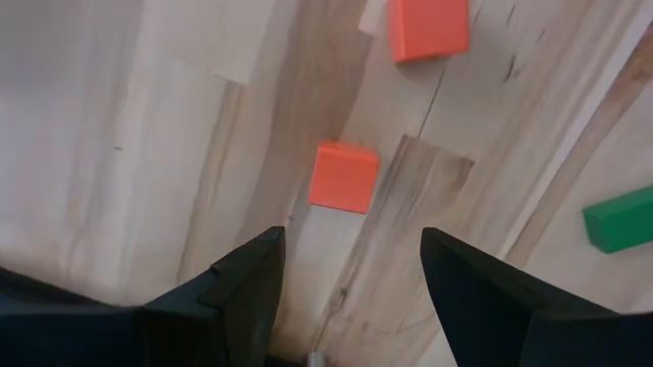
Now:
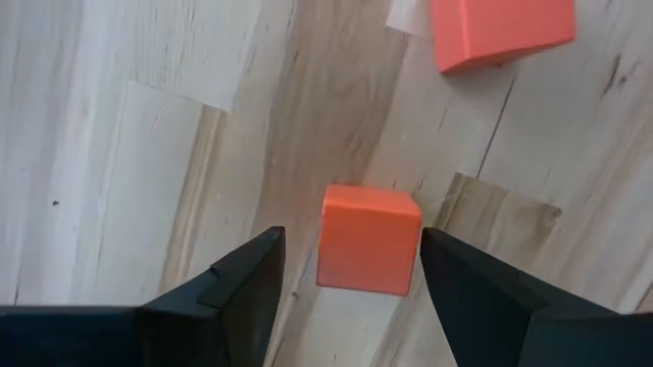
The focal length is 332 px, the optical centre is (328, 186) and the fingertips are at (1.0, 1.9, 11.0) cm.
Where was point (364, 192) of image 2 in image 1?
[341, 144]
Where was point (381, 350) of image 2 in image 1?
[350, 256]
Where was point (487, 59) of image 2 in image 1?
[418, 58]
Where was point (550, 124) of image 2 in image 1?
[468, 102]
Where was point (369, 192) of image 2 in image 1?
[344, 145]
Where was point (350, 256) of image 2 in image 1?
[329, 183]
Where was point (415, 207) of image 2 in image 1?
[377, 157]
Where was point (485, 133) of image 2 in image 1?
[424, 106]
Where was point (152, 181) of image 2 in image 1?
[189, 135]
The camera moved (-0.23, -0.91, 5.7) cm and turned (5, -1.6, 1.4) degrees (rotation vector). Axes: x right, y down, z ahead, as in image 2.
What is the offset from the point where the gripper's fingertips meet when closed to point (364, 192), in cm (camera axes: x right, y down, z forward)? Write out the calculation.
Match in image 1: (341, 144)
Lens distortion: small
With the camera's turn undone = (341, 144) rotated by (-5, 1.6, -1.4) degrees = (350, 173)
Parallax in y = 173 - 192 = -19 px
Pixels from centre = 173 - 186 = -13 px
Depth = (focal length × move down - pixels from centre × move ahead) / parallax = (332 × (-0.91) - (-13) × 5.7) / (-19) = (-302.12 - (-74.1)) / (-19) = -228.02 / (-19) = 12.0 cm
Right of the camera = (x - centre x) × depth / focal length = (364 - 328) × 12.0 / 332 = 1.3 cm
Down from the camera = (y - centre y) × depth / focal length = (192 - 186) × 12.0 / 332 = 0.2 cm
Offset = (right, down, depth) - fingertips = (1.3, 0.2, 12.0) - (1.0, 1.9, 11.0) = (0.3, -1.7, 1.0) cm
Between the fingers? no
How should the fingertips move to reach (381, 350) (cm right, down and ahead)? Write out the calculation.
Match in image 1: (350, 256)
Lens distortion: small
With the camera's turn undone = (350, 256) rotated by (-5, 1.6, -1.4) degrees = (362, 286)
Parallax in y = 286 - 350 = -64 px
Pixels from centre = 286 - 186 = 100 px
Depth = (focal length × move down - pixels from centre × move ahead) / parallax = (332 × (-0.91) - 100 × 5.7) / (-64) = (-302.12 - 570) / (-64) = -872.12 / (-64) = 13.6 cm
Right of the camera = (x - centre x) × depth / focal length = (381 - 328) × 13.6 / 332 = 2.2 cm
Down from the camera = (y - centre y) × depth / focal length = (350 - 186) × 13.6 / 332 = 6.7 cm
Offset = (right, down, depth) - fingertips = (2.2, 6.7, 13.6) - (1.0, 1.9, 11.0) = (1.2, 4.8, 2.6) cm
Between the fingers? no
